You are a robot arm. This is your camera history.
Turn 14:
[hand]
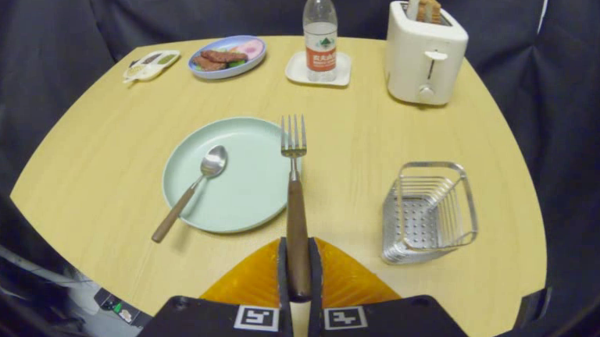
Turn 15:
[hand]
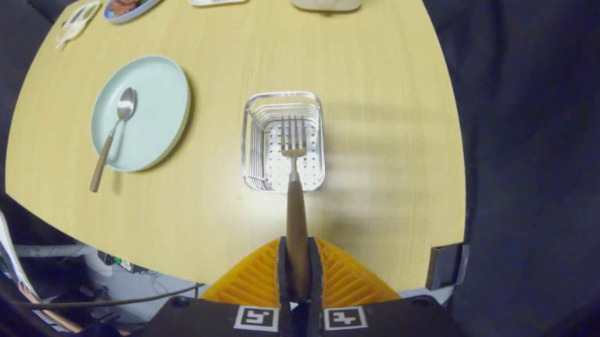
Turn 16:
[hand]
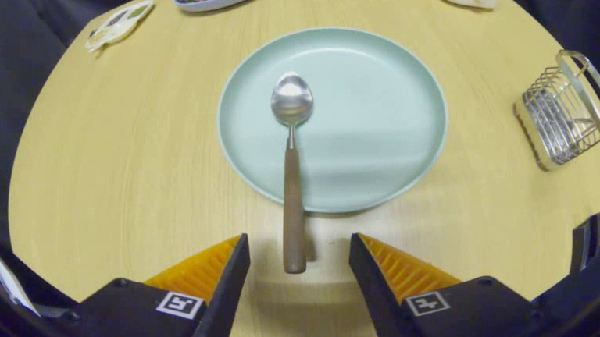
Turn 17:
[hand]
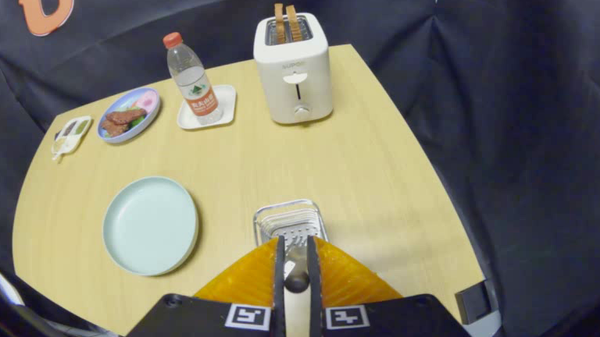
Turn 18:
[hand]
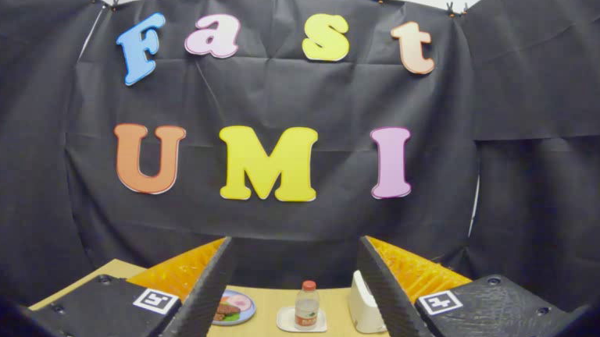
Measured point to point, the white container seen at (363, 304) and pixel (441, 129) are 80 centimeters apart.
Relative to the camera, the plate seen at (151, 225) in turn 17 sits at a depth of 37 centimeters.
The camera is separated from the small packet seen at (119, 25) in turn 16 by 34 centimeters.
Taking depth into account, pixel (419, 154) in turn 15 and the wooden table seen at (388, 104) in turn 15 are 9 centimeters apart.
